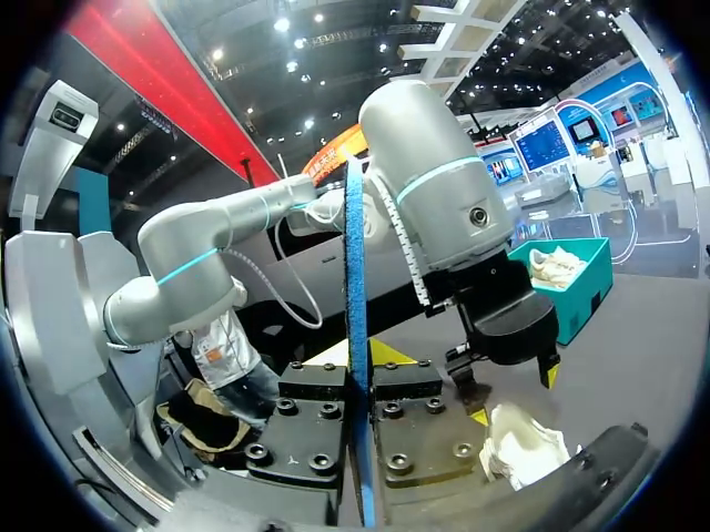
In this image, the depth of the spot at (206, 152) is roughly 4.90 m.
For the spot at (484, 103) versus the spot at (166, 181), the deeper object is the spot at (484, 103).
Of the spot at (222, 177) and the spot at (184, 141), the one sitting further away is the spot at (222, 177).
The spot at (232, 98) is at a depth of 3.97 m.
In camera coordinates, the spot at (514, 305) has a depth of 0.16 m.
